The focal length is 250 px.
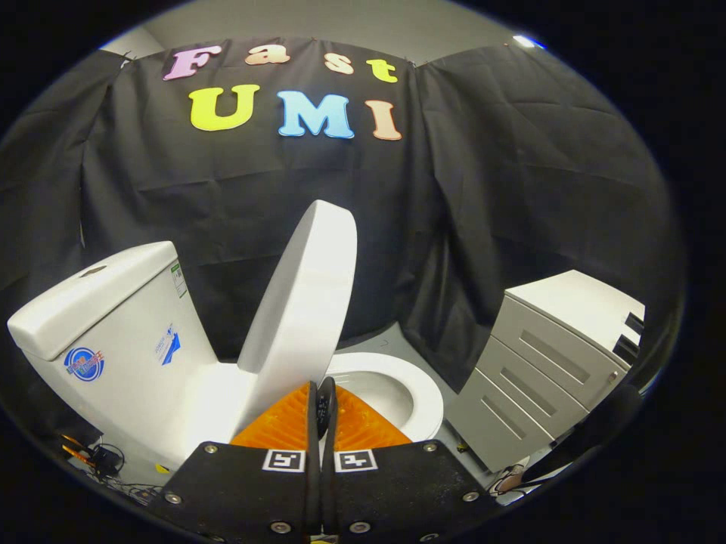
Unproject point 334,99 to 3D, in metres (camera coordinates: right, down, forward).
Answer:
(-0.092, -0.975, 0.925)

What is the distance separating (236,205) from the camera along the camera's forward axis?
850 millimetres

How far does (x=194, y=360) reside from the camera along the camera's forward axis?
0.338 metres

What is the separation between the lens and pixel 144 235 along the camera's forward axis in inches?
27.16

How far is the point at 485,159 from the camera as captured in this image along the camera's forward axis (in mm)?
934

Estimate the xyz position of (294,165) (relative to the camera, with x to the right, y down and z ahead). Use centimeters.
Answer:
(-26.8, -51.7, 91.7)

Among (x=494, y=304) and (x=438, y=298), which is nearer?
(x=494, y=304)

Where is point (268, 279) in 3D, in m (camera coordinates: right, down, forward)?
(-0.389, 0.036, 0.969)

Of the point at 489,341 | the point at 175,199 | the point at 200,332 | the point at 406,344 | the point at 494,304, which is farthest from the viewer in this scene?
the point at 406,344

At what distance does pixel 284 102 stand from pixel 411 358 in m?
1.485

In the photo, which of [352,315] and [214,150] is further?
[352,315]

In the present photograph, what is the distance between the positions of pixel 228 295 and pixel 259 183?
54.7 cm

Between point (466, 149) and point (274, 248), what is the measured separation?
3.441 feet

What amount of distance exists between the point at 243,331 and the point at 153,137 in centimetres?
109.4

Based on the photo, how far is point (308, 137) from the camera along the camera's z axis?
0.916 m

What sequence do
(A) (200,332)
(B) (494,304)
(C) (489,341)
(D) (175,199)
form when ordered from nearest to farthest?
1. (A) (200,332)
2. (C) (489,341)
3. (D) (175,199)
4. (B) (494,304)

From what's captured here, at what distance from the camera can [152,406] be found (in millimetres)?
174

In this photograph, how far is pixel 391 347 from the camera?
3.751 ft

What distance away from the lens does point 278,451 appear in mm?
60

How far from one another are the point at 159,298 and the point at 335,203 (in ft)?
2.841

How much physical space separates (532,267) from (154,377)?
3.869ft

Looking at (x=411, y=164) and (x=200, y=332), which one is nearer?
(x=200, y=332)

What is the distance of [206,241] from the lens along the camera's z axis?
2.710 ft
